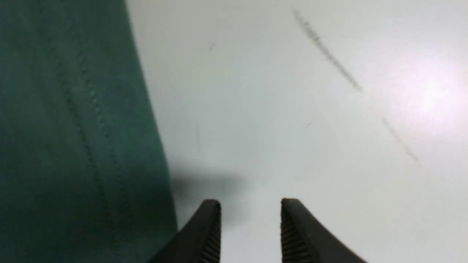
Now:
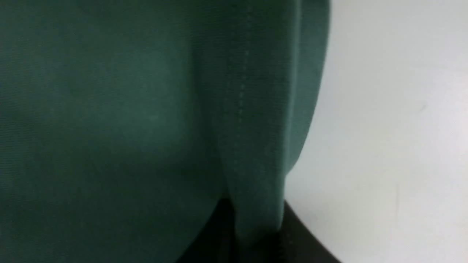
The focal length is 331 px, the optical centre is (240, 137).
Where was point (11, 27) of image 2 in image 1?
out of view
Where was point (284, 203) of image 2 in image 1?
on the gripper
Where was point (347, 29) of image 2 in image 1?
out of view
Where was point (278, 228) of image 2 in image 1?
on the gripper
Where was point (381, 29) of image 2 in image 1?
out of view
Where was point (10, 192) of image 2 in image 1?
out of view
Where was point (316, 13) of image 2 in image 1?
out of view
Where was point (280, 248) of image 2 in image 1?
on the gripper
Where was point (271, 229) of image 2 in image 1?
on the gripper
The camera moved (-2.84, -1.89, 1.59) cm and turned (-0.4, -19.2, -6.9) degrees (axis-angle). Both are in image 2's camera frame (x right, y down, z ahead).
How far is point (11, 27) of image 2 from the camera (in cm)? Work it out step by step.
Match in image 1: out of view, so can't triangulate
Estimated depth ≈ 10.0 cm
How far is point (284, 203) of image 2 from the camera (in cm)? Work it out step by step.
Match in image 1: it moves with the camera, so can't triangulate
Estimated depth ≈ 11.0 cm
